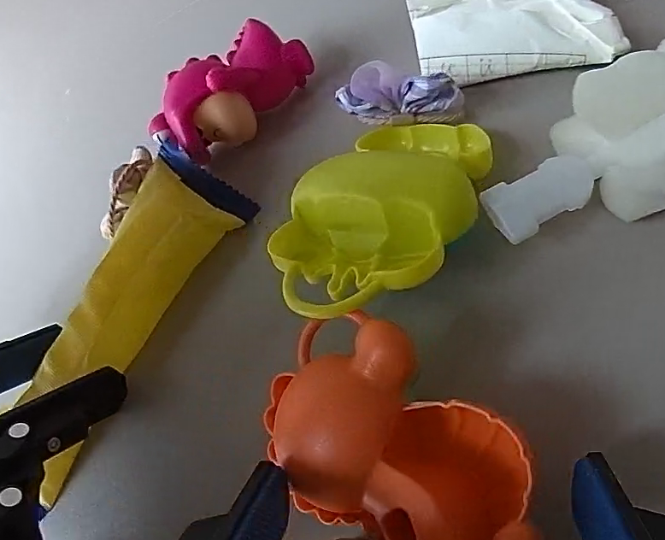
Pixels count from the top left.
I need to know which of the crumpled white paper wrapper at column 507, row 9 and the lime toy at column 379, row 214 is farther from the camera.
My answer is the crumpled white paper wrapper.
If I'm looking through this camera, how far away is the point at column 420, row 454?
I'd estimate 11.0 centimetres.
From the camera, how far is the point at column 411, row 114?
About 16.4 centimetres from the camera.
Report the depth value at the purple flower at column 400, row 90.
Roughly 16.2 centimetres from the viewpoint.
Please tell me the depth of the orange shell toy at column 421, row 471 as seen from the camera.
About 10.7 centimetres from the camera.
